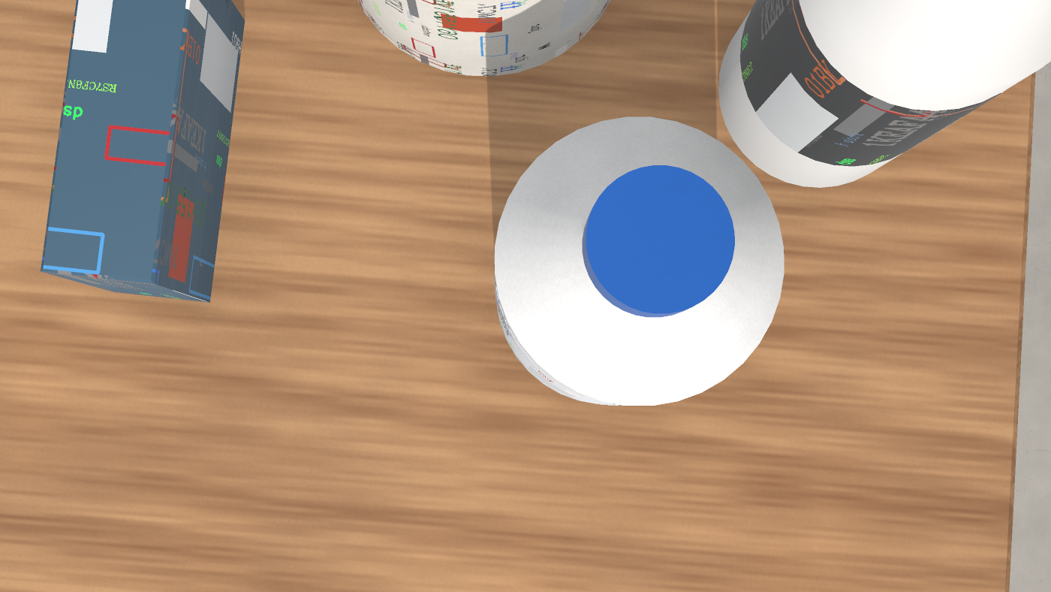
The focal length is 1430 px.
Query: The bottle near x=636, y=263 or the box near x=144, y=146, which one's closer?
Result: bottle
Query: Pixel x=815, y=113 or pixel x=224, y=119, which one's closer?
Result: pixel x=815, y=113
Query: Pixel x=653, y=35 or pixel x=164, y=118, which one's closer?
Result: pixel x=164, y=118
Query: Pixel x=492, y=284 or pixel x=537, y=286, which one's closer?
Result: pixel x=537, y=286
